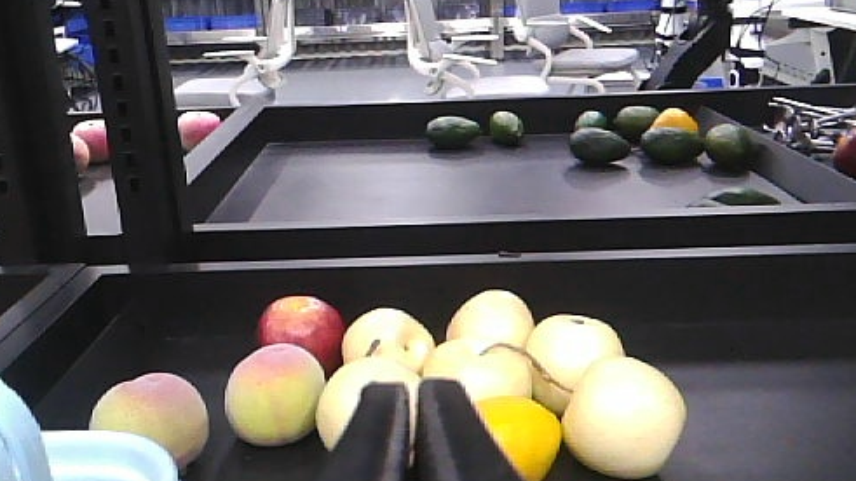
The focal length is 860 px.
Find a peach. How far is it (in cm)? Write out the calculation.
Position in the image: (156, 405)
Endpoints: (107, 390), (208, 435)
Apparent size = √((208 − 107)² + (435 − 390)²) = 111 px
True size ≈ 7.7 cm
Depth = focal length × true size / apparent size = 860 × 7.7 / 111 = 59.7 cm
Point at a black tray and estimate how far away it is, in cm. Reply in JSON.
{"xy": [815, 359], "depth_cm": 74.3}
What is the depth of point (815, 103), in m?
1.542
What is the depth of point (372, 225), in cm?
91.1
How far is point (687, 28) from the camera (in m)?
2.451
